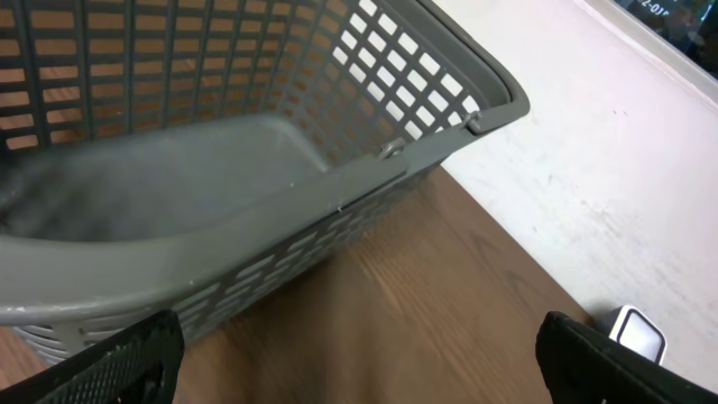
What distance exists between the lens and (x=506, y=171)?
2.226 ft

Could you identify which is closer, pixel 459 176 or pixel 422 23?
pixel 422 23

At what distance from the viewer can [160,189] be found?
38.3 centimetres

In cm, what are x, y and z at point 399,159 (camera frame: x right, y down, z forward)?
(1.8, -2.0, 17.1)

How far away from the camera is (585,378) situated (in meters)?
0.077

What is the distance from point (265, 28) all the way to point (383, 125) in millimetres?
177

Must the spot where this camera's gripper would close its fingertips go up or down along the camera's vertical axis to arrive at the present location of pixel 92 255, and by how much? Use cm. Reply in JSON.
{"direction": "up", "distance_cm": 1.9}

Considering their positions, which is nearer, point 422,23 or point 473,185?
point 422,23

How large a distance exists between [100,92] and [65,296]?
32.7 centimetres

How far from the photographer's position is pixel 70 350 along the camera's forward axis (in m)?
0.156

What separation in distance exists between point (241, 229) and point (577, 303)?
2.389 feet

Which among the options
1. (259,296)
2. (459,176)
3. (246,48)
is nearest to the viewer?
(259,296)

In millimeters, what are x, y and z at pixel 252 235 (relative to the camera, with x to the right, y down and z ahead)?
(-36, 11, 119)

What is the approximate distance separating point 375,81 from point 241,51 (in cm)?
15.9

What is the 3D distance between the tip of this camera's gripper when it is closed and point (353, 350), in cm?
33.7

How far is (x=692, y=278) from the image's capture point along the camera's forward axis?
563 millimetres

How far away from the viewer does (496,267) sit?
62.4 centimetres

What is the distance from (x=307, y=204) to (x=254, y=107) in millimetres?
411

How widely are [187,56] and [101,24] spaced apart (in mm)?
85

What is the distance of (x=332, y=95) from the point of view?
484 mm

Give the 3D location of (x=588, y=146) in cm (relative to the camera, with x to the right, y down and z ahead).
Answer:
(36.8, -9.1, 58.9)

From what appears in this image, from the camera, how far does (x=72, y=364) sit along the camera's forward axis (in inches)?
2.55

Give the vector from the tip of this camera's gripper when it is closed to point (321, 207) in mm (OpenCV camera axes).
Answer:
(-14, -32, 42)

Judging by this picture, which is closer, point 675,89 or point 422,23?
point 422,23

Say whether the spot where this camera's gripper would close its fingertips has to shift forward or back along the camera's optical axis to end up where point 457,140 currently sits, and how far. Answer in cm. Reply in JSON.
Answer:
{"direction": "forward", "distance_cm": 13.1}

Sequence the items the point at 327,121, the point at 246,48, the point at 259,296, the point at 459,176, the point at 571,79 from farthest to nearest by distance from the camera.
the point at 459,176 → the point at 571,79 → the point at 327,121 → the point at 246,48 → the point at 259,296

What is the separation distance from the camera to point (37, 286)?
9.0 cm
